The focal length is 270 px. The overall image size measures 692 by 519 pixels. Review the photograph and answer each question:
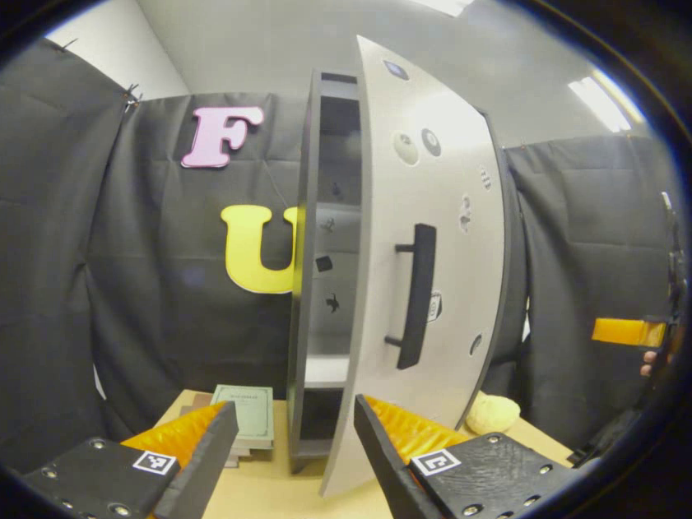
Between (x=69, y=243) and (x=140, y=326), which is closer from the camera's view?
(x=69, y=243)

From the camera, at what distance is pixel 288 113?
0.88 meters

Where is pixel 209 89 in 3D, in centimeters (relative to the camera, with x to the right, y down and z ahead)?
(-110.8, -180.0, 166.6)

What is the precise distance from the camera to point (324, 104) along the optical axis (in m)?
0.48

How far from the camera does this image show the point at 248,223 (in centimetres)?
80.0

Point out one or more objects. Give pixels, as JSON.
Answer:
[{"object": "cabinet door", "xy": [429, 243]}]

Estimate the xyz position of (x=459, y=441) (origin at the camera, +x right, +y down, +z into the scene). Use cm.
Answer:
(5.8, 8.9, 8.3)

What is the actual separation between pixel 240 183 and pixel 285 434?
0.92 metres

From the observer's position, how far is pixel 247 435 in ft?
1.45

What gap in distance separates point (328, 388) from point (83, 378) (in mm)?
854

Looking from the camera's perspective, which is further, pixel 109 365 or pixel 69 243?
pixel 109 365

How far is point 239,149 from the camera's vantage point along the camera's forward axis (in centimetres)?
81.6

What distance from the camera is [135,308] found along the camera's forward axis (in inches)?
26.65

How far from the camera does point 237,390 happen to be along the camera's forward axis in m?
0.64

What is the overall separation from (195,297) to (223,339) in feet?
0.61

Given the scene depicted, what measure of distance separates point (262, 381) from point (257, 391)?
156 millimetres

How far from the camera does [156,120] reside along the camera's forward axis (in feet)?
2.37

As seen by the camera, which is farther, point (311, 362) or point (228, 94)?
point (228, 94)
